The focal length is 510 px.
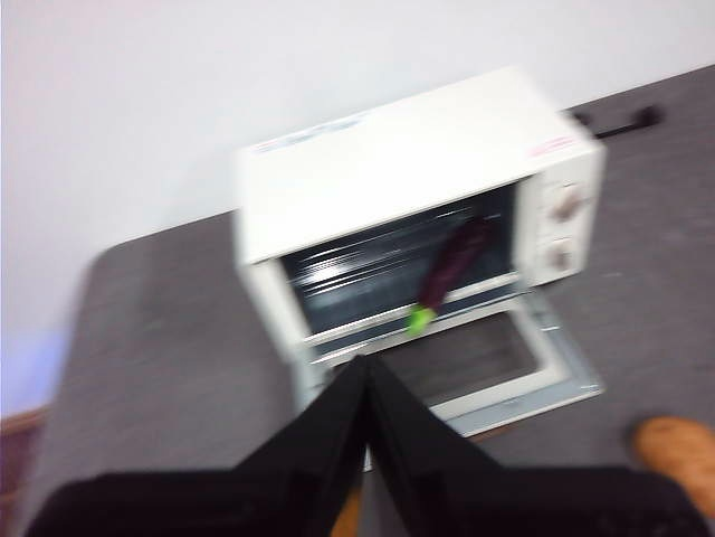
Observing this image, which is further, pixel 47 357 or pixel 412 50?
pixel 47 357

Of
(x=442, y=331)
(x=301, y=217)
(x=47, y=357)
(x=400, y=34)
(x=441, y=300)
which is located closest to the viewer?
(x=301, y=217)

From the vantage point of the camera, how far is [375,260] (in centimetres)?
68.0

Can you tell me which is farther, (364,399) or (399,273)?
(399,273)

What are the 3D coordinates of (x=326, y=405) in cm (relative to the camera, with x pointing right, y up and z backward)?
(-0.8, -2.7, -10.1)

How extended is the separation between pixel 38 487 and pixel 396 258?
508 mm

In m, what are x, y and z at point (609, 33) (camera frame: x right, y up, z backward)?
(0.397, 0.386, -0.832)

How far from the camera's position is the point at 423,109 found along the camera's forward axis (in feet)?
1.961

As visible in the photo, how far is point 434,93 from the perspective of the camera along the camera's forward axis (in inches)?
24.23

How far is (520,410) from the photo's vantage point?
50.0cm

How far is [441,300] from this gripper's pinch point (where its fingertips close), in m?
0.427

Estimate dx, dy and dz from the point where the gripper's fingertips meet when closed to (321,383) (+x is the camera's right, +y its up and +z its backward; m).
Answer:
(-0.051, -0.097, -0.438)

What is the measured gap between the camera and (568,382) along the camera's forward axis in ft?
1.658

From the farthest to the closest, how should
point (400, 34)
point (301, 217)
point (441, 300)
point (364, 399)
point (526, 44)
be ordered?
point (526, 44) > point (400, 34) > point (441, 300) > point (301, 217) > point (364, 399)

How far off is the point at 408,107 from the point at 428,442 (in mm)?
565

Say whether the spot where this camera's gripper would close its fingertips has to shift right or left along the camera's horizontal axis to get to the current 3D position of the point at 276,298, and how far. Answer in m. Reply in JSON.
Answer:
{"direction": "left", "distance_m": 0.094}

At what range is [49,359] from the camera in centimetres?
101.9

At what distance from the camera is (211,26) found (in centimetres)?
69.3

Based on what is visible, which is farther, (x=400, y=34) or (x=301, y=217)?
(x=400, y=34)

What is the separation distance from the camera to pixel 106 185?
2.667 ft

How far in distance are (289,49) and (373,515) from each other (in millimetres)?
618

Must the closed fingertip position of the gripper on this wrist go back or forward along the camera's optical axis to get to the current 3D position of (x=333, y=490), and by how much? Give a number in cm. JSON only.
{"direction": "back", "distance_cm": 4.2}

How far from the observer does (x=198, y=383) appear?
0.651m

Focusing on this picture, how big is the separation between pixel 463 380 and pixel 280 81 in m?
0.509

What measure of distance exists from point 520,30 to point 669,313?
0.485 meters

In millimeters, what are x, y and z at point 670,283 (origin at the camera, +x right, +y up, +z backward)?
(367, -17, -614)

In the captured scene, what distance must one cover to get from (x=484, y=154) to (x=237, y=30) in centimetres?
41.2
